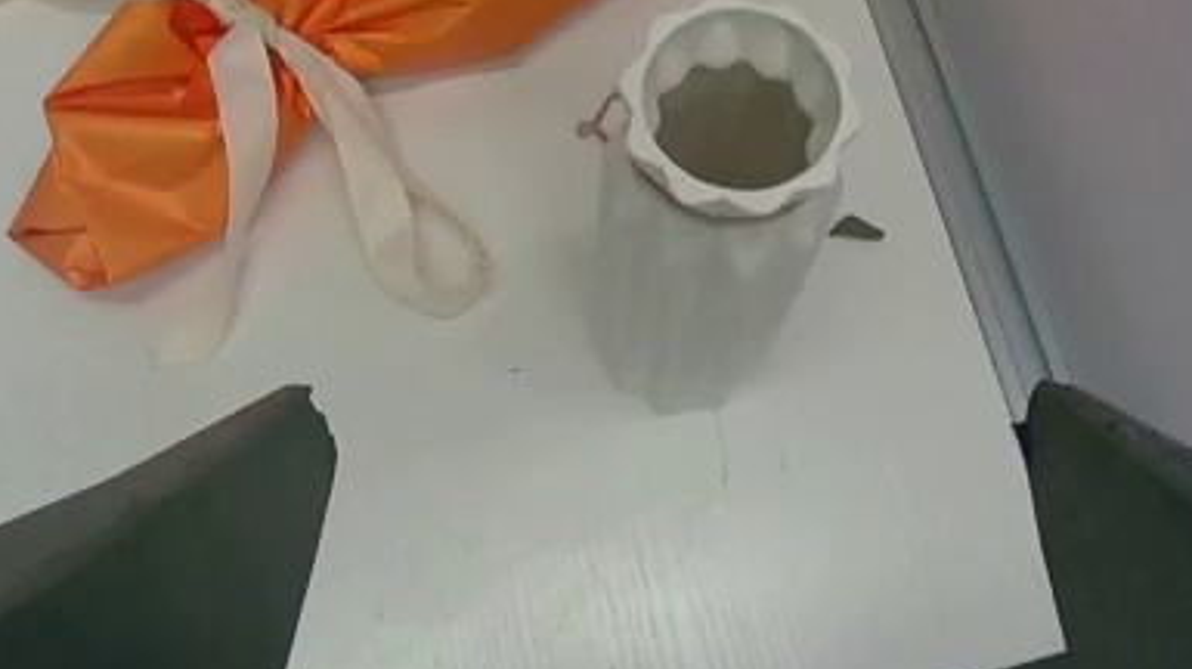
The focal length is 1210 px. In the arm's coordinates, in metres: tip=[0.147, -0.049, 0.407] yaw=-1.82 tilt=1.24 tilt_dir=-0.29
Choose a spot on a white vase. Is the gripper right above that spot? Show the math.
White vase: pixel (719, 193)
Spot straight below the gripper: (598, 623)
Gap right in the picture ≈ 0.027 m
Gap up in the picture ≈ 0.099 m
Picture right, in the arm's axes = (cos(yaw), sin(yaw)) = (cos(-1.82), sin(-1.82)) = (-0.247, -0.969)
Picture up, in the arm's axes = (-sin(yaw), cos(yaw)) = (0.969, -0.247)
Move = gap right · picture right + gap up · picture up = 0.027 · (-0.247, -0.969) + 0.099 · (0.969, -0.247) = (0.089, -0.051) m
Goal = tip + move = (0.147, -0.049) + (0.089, -0.051) = (0.236, -0.100) m
Length of the move = √(0.089² + (-0.051)²) = 0.103 m
Lined up (within 0.02 m)? 0.103 ≥ 0.02, so no
